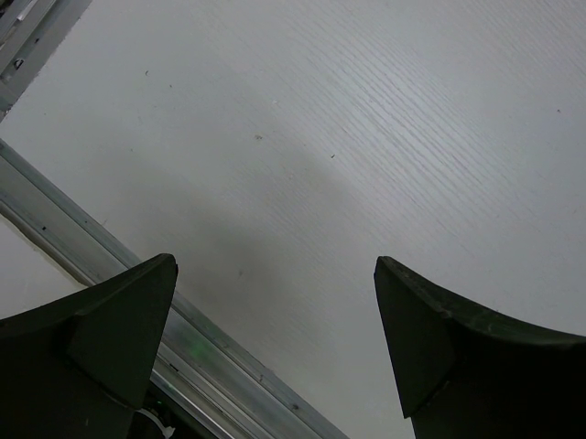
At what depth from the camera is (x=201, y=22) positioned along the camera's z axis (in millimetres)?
255

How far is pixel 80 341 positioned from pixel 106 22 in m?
0.258

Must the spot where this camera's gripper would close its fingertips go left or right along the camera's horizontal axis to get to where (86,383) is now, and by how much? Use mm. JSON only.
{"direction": "left", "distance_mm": 44}

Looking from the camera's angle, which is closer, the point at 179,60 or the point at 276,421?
the point at 179,60

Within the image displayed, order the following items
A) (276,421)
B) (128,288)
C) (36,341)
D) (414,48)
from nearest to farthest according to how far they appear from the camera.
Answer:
(36,341), (128,288), (414,48), (276,421)

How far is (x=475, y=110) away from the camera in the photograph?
25.8cm

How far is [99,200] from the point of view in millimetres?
276

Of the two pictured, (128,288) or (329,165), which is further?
(329,165)

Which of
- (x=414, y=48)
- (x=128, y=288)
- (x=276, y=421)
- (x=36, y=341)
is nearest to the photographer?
(x=36, y=341)

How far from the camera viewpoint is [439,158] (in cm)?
26.3

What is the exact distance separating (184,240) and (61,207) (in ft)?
0.340

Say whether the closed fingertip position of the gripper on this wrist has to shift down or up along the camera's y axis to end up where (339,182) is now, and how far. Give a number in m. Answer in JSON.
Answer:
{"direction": "up", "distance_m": 0.047}

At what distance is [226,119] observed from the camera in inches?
10.41

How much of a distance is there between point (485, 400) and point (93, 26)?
0.315 metres

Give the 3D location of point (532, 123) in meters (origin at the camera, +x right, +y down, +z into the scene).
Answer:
(0.179, -0.073, 0.258)

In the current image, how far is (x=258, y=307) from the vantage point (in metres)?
0.284

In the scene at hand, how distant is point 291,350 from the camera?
288mm

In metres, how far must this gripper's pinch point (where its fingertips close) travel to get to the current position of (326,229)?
0.130

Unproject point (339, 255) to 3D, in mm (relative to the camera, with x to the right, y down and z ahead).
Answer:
(41, 25, 276)

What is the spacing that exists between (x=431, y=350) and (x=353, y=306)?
19.5 centimetres

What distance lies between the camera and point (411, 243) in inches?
10.74

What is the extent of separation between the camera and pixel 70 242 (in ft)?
0.944

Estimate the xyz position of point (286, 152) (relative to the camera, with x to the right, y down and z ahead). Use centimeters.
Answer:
(0.0, -5.2, 26.6)

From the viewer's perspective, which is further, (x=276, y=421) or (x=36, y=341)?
(x=276, y=421)

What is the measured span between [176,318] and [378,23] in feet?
0.890

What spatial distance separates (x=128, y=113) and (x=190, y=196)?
7.6 centimetres

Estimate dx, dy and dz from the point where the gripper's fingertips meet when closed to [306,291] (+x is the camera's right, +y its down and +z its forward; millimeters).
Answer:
(21, 37, 131)
